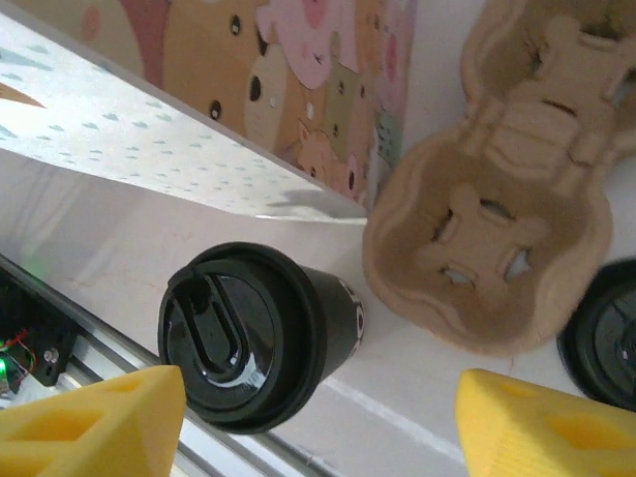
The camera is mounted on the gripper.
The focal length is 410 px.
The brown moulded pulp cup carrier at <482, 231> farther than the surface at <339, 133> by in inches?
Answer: That's about 2.4 inches.
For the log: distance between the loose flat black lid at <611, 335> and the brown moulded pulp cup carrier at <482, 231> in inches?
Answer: The distance is about 3.2 inches.
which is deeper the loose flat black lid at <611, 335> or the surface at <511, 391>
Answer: The loose flat black lid at <611, 335>, it's more distant.
